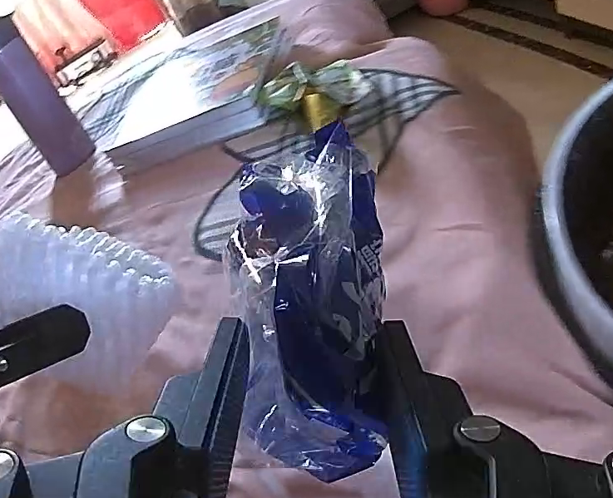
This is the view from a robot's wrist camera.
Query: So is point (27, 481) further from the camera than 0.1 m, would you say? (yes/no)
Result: No.
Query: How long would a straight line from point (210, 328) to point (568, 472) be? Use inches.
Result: About 8.0 in, straight-line.
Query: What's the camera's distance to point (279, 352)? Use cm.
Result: Depth: 11.5 cm.
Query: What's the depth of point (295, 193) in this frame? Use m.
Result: 0.125 m from the camera.
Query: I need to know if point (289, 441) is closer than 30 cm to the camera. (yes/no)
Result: Yes.
